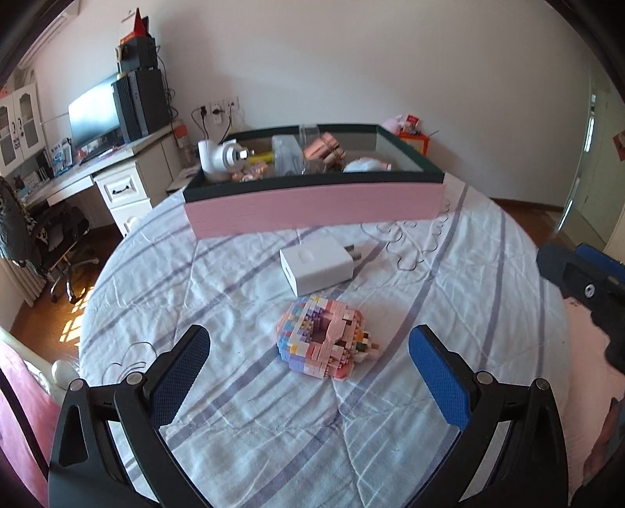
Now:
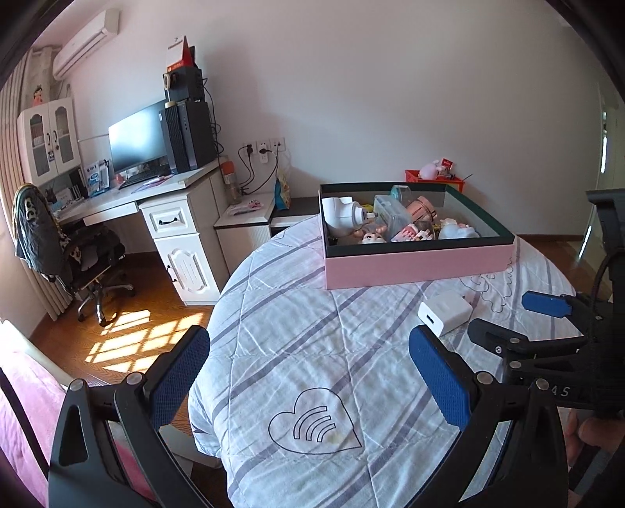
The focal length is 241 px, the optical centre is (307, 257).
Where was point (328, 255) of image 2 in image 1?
[188, 199]
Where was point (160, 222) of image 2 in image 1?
[114, 191]
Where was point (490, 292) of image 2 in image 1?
[402, 244]
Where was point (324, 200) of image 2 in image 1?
[200, 144]
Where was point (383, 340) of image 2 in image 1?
[224, 295]
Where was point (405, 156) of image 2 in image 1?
[366, 110]
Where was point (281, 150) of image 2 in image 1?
[235, 109]
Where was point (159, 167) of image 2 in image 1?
[116, 138]
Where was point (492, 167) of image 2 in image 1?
[463, 127]
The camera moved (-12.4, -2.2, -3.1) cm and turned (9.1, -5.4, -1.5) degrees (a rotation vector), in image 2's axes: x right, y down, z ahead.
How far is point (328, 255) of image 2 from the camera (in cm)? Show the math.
Match in image 1: (188, 199)
Lens distortion: too large to triangulate
Estimated depth ~ 26.6 cm
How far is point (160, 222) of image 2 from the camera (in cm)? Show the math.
Match in image 1: (114, 191)
Lens distortion: too large to triangulate
Estimated depth ~ 98.2 cm
